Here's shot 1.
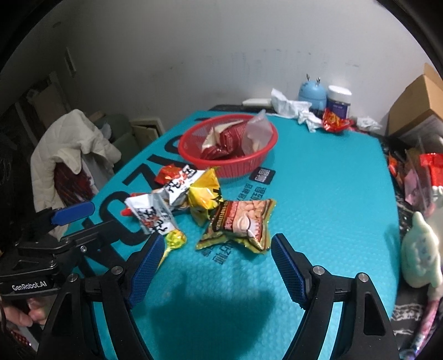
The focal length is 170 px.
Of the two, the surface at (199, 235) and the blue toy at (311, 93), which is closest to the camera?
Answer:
The surface at (199, 235)
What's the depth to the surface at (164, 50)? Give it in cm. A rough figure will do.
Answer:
Around 52 centimetres
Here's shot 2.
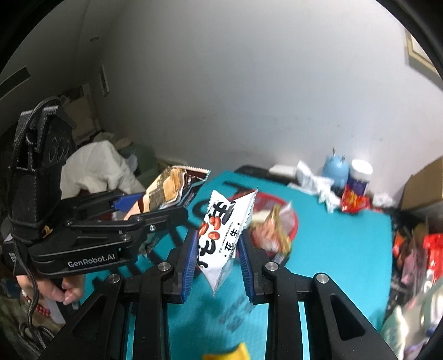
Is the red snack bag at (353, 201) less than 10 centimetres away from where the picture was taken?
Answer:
Nope
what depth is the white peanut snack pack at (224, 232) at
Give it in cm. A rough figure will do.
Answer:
Around 11 centimetres
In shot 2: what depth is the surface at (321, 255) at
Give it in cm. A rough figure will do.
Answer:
Around 28 centimetres
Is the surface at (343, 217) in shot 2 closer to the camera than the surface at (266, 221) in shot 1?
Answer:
Nope
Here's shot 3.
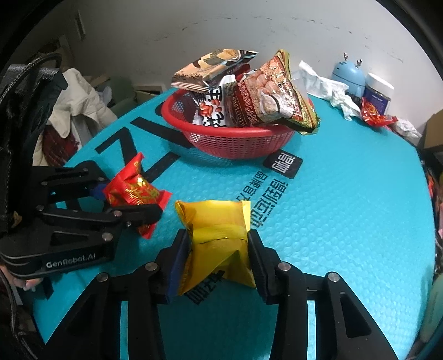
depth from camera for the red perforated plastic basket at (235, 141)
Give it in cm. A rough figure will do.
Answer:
Around 14 centimetres
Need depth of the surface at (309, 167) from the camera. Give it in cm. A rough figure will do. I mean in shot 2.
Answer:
Around 50 centimetres
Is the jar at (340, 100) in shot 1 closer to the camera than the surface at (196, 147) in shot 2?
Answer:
Yep
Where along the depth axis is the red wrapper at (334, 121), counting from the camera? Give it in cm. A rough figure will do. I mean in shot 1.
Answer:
Around 31 centimetres
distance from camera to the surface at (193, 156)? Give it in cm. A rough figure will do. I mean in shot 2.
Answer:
Around 92 centimetres
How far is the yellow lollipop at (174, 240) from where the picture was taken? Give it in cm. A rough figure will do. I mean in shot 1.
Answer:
Around 21 centimetres
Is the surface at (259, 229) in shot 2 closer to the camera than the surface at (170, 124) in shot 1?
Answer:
Yep
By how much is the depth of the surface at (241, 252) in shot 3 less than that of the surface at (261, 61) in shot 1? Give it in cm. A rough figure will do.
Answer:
31 centimetres
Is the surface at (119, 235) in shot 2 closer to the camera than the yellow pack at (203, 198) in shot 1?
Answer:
Yep
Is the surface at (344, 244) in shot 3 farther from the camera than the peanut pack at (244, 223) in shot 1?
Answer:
Nope
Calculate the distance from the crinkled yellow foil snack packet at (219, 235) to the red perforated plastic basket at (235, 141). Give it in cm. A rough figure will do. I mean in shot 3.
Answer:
Around 8 centimetres
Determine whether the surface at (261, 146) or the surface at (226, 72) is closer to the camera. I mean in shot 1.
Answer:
The surface at (261, 146)
